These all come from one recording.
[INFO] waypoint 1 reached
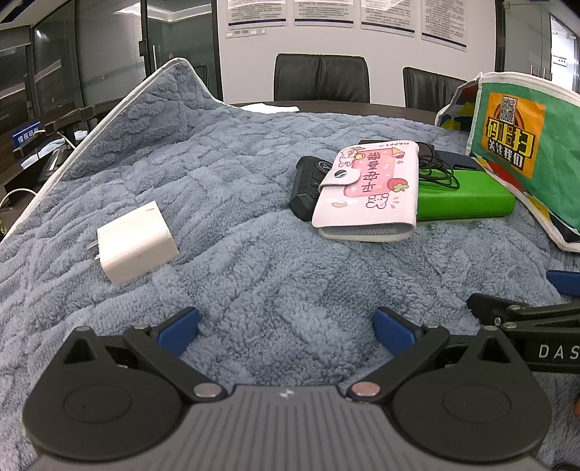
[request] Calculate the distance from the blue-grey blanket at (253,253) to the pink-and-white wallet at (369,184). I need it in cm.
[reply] 9.6 centimeters
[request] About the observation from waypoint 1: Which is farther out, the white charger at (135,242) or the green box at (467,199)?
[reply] the green box
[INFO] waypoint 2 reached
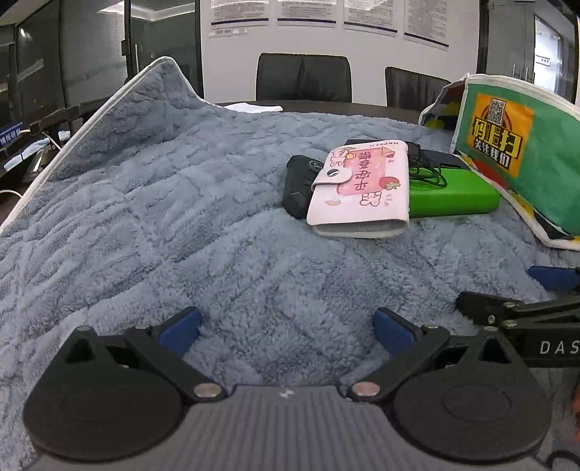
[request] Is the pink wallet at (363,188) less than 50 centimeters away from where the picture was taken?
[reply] yes
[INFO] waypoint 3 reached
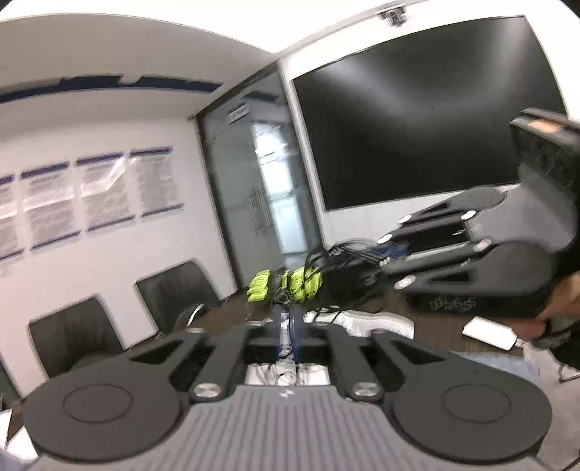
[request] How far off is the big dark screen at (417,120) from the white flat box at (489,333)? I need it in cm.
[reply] 181.8 centimeters
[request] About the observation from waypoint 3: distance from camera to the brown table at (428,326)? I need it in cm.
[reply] 61.7 centimeters
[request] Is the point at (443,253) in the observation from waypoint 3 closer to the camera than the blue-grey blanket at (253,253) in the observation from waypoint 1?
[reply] yes
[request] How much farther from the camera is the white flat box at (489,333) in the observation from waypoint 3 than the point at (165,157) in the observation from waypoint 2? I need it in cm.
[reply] 17.6 centimeters
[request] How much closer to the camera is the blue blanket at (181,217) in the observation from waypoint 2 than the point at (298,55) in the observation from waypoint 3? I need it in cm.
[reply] 202.6 centimeters
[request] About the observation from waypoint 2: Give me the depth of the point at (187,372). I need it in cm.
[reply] 6.6 centimeters
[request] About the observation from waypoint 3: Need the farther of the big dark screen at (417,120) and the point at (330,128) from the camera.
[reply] the point at (330,128)
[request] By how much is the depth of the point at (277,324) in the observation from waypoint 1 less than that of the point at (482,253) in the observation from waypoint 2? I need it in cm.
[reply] 4.4 centimeters
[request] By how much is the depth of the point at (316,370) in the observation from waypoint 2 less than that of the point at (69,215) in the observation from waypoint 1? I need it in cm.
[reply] 10.6 centimeters
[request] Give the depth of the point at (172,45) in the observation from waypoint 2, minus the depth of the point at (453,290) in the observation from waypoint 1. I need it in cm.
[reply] 199.4 centimeters
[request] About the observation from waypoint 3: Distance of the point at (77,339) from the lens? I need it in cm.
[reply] 93.0 centimeters
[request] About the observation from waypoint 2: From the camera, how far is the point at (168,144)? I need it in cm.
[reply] 34.6 centimeters
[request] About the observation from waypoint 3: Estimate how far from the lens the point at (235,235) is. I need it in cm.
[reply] 354.2 centimeters
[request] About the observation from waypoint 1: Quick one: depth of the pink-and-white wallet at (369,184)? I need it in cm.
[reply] 18.8 centimeters
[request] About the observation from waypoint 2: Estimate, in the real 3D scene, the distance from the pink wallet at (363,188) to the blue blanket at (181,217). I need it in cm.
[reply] 14.0 centimeters
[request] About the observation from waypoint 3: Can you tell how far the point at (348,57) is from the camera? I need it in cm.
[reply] 191.1 centimeters
